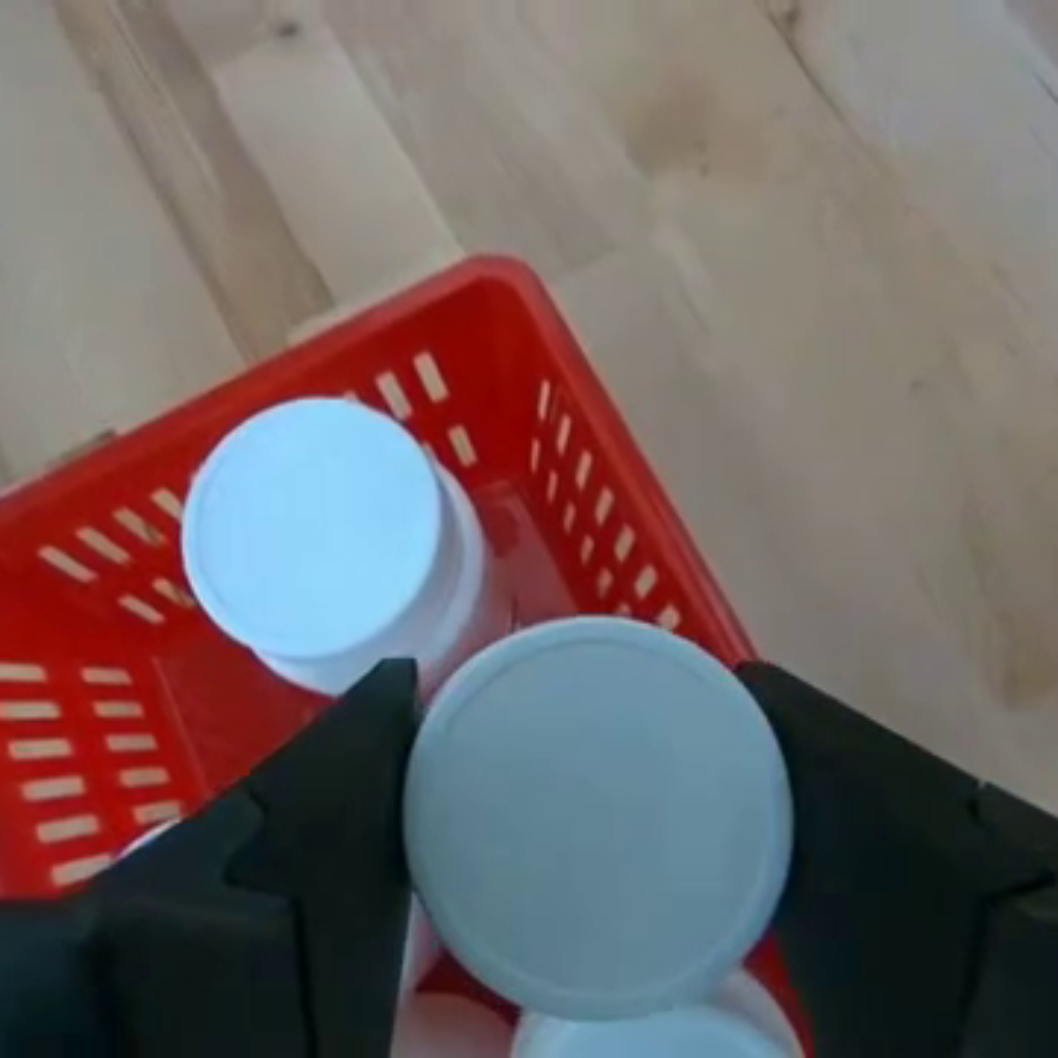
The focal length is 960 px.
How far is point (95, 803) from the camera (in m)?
0.157
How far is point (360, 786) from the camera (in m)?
0.076
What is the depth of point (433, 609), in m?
0.122
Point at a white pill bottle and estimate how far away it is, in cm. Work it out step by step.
Position in the image: (589, 812)
Edge pixels: (404, 819), (792, 819)
Span in pixels = 792 - 404 = 388 px
Real span: about 3.5 cm
Distance = focal length * real span / span in pixels = 960 * 3.5 / 388 = 8.7 cm
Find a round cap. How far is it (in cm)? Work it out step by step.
Position in the image: (445, 812)
Edge pixels: (404, 818), (792, 818)
Span in pixels = 792 - 404 = 388 px
Real span: about 3.5 cm
Distance = focal length * real span / span in pixels = 960 * 3.5 / 388 = 8.7 cm
